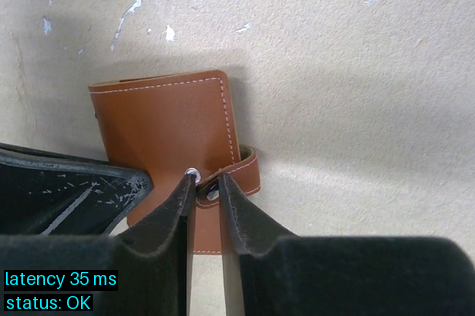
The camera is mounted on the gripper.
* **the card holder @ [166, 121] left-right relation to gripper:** left
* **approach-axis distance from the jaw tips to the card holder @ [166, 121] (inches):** 1.0
